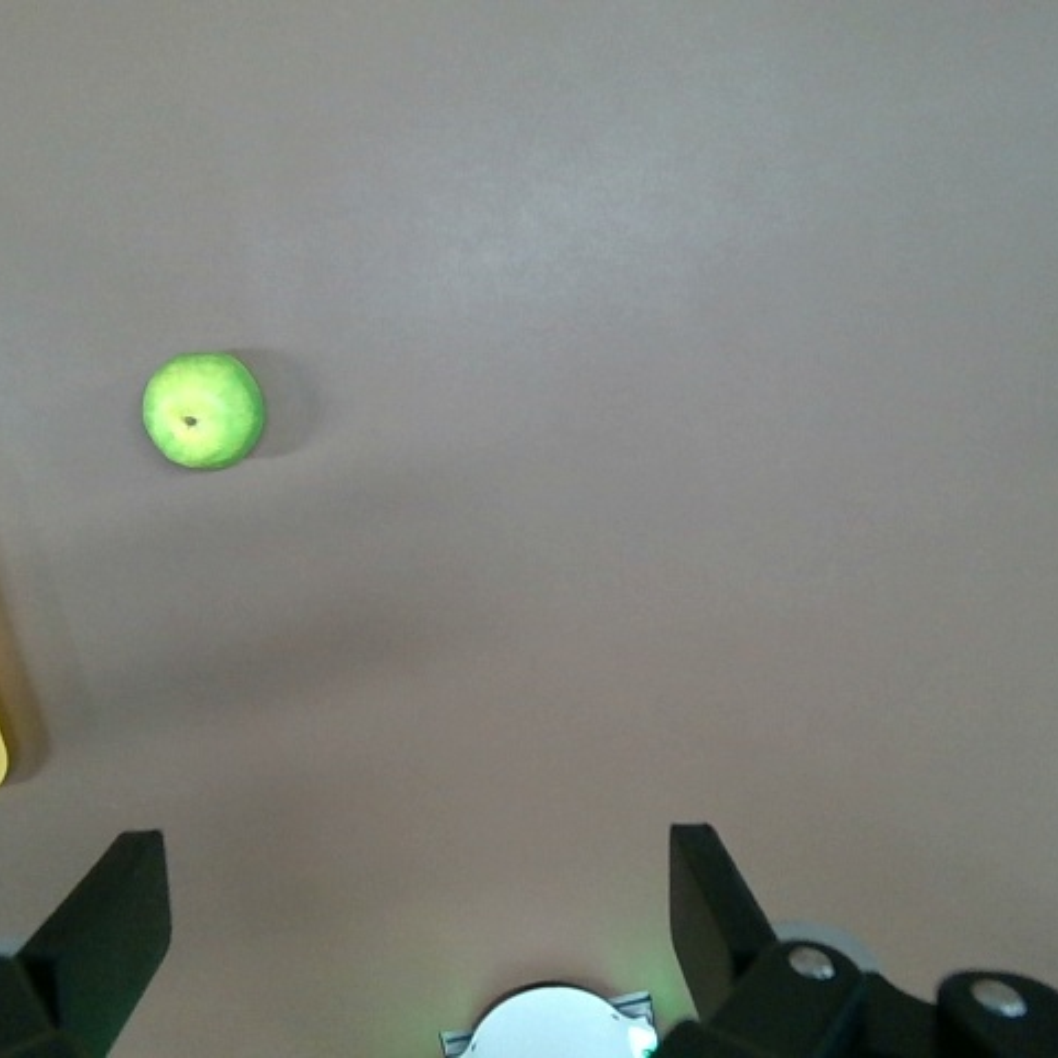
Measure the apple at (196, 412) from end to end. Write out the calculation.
Real size: about 7.8 cm
Opposite edges: (142, 412), (265, 412)
Size in the image = 265 - 142 = 123 px
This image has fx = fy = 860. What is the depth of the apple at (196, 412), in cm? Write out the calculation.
Distance = focal length * real size / size in the image = 860 * 7.8 / 123 = 54.5 cm
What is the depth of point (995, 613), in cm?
68.0
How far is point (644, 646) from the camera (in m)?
0.67
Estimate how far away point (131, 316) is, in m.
0.60
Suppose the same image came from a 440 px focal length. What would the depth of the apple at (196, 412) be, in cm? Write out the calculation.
Distance = focal length * real size / size in the image = 440 * 7.8 / 123 = 27.9 cm
